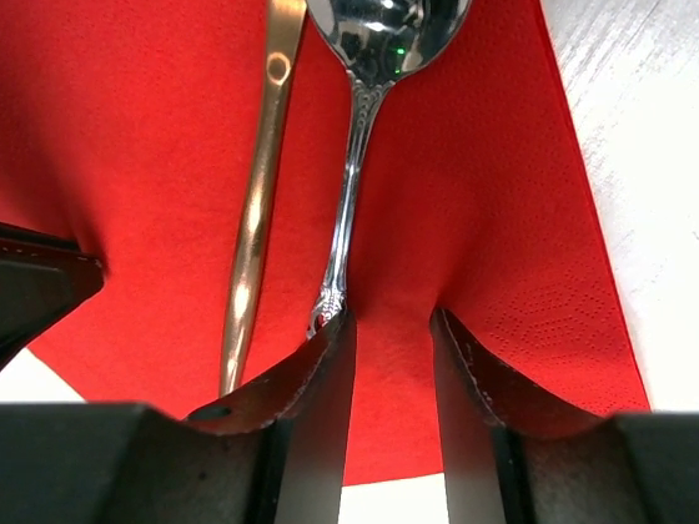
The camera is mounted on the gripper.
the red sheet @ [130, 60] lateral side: left
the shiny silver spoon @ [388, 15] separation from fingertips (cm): 8.5
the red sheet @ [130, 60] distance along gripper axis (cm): 4.0
